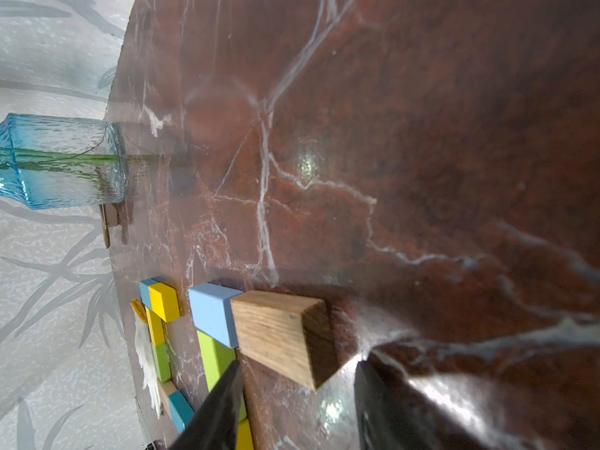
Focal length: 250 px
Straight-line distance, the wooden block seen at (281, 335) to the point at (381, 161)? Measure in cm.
About 7.6 cm
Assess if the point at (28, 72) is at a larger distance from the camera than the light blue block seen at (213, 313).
Yep
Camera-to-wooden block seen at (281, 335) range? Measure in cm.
About 10.8 cm
